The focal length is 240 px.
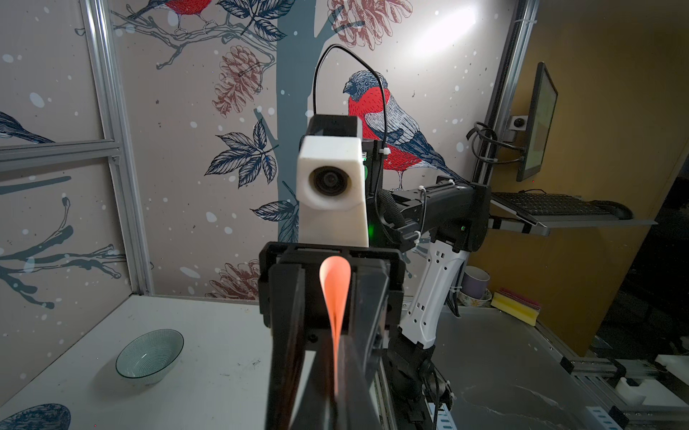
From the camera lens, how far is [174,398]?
0.482 meters

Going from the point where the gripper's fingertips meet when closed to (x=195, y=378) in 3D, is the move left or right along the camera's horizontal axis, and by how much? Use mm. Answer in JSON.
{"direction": "left", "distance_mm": 314}

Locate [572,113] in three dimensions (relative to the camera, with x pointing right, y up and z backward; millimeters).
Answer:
(713, 279, -740)

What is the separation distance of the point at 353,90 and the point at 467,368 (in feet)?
2.418

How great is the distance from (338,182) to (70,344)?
85.9cm

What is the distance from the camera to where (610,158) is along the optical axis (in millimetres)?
787

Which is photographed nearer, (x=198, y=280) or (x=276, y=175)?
(x=276, y=175)

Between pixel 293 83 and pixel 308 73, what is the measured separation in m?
0.048

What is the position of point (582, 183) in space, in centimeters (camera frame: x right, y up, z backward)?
(81.1, 8.2, -80.7)

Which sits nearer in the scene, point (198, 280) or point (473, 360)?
point (473, 360)

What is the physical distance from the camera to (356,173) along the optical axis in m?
0.116

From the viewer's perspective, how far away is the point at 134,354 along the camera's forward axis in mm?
513

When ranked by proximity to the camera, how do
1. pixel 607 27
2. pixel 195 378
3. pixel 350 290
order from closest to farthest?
pixel 350 290 < pixel 195 378 < pixel 607 27

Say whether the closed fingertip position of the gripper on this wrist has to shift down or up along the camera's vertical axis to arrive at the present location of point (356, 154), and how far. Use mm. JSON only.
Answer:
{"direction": "up", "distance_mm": 75}

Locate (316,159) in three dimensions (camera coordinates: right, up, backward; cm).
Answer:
(-1.1, 2.2, -11.3)

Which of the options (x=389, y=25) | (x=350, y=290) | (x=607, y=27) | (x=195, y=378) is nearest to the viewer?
(x=350, y=290)

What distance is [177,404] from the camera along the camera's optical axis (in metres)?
0.474

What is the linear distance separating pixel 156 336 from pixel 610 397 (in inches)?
42.45

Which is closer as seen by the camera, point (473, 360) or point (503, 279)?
point (473, 360)

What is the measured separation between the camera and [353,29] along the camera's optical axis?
23.96 inches

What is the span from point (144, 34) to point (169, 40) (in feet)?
0.192

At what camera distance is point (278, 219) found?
75.1cm

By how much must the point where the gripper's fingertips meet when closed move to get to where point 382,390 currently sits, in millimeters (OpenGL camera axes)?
(94, -328, -446)

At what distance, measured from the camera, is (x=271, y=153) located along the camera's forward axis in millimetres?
689

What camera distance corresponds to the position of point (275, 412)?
0.095 meters

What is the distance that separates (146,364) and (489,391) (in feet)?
2.534

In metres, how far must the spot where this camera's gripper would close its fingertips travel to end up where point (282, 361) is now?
0.031
